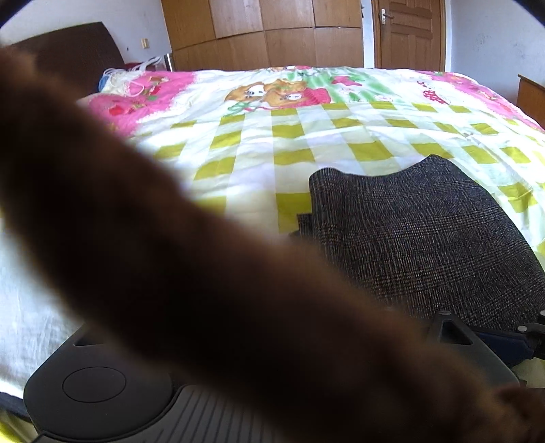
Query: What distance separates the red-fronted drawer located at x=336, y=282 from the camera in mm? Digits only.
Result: not found
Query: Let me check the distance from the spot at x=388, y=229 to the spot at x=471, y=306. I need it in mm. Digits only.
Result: 88
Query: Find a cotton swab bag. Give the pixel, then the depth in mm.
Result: not found
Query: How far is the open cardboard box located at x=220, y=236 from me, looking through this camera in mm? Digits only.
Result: open cardboard box not found
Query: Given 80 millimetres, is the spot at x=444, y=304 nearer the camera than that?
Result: no
